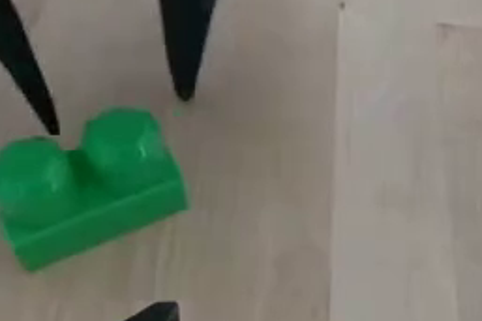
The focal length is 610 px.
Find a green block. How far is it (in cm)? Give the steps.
Position in the image: (79, 196)
Endpoints: (0, 215), (165, 149)
Span in the image = sqrt((165 - 0)^2 + (215 - 149)^2) = 178 px
Actual span: about 5.8 cm
Depth = focal length * actual span / span in the image = 610 * 5.8 / 178 = 19.9 cm
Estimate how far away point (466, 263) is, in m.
0.227
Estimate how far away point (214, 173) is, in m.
0.240
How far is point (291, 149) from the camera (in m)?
0.249
